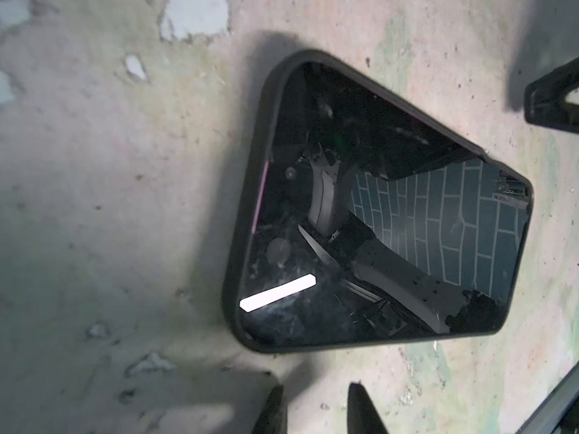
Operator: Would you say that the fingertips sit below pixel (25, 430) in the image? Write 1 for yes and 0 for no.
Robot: 0.
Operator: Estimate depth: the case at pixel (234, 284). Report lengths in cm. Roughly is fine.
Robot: It's roughly 8 centimeters from the lens.
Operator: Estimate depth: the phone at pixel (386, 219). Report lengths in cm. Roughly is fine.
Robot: It's roughly 10 centimeters from the lens.
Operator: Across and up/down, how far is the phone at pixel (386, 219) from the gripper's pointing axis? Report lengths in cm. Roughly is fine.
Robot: In the gripper's own frame, pointing the fingers straight at the phone at pixel (386, 219) calls for a shift of 3 centimeters right and 4 centimeters up.
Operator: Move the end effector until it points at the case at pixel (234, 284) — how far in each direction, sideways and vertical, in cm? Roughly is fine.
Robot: 2 centimeters left and 4 centimeters up in the gripper frame.
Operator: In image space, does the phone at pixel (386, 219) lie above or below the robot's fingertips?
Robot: The phone at pixel (386, 219) appears above the robot's fingertips in the picture.
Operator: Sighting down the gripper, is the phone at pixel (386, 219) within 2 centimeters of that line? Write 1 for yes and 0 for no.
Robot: 0
